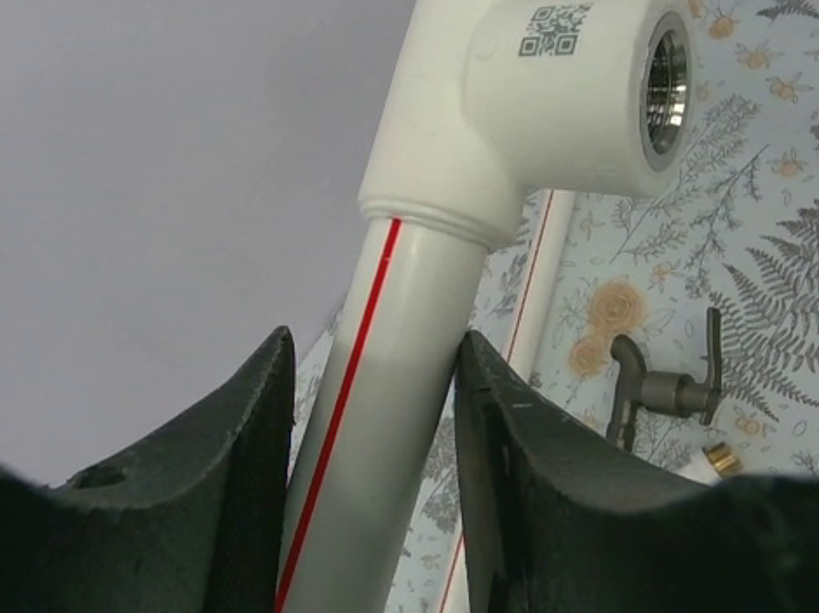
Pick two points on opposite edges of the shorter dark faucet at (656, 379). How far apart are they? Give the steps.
True span ≈ 6.7 cm
Edges: (617, 379), (720, 379)
Apparent span = 720 - 617 = 103 px
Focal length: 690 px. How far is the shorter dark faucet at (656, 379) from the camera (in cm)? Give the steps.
Depth = focal length · true span / apparent span = 690 · 6.7 / 103 = 44.9 cm
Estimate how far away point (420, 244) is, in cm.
13.0
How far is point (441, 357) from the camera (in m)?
0.132
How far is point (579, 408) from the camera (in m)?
0.508
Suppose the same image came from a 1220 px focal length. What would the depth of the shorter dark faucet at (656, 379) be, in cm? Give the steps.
Depth = focal length · true span / apparent span = 1220 · 6.7 / 103 = 79.4 cm
